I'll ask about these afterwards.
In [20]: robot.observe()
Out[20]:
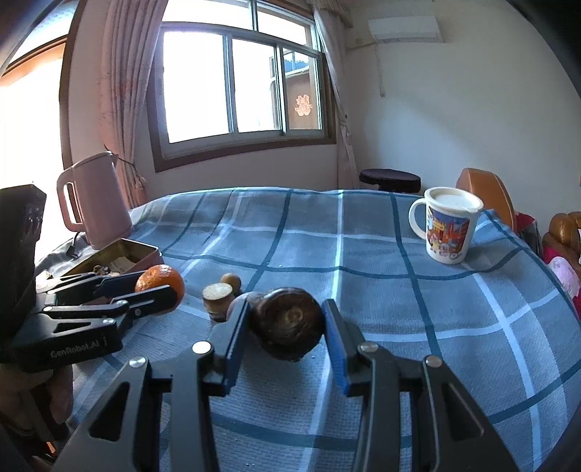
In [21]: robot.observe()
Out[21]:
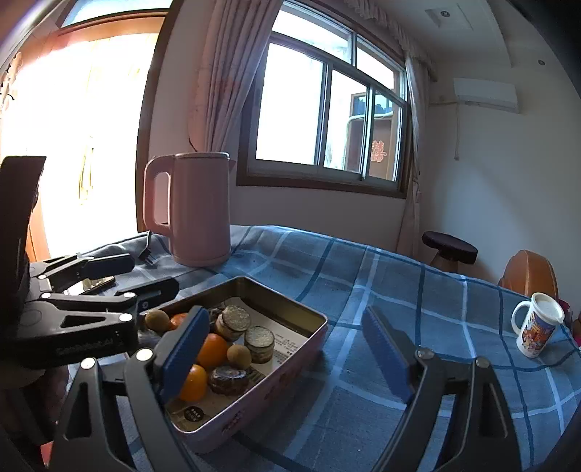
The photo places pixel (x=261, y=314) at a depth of 0.31 metres.
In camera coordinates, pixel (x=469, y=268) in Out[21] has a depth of 1.75 metres.
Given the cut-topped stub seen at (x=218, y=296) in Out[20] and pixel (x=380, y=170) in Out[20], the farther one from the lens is pixel (x=380, y=170) in Out[20].
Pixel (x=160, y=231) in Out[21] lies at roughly 0.42 metres from the camera.
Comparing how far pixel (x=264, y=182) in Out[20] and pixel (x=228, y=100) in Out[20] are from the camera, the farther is pixel (x=264, y=182) in Out[20].
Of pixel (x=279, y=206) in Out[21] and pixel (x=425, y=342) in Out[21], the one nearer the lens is pixel (x=425, y=342) in Out[21].
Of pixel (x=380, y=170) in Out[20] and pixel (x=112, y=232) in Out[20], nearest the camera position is pixel (x=112, y=232) in Out[20].
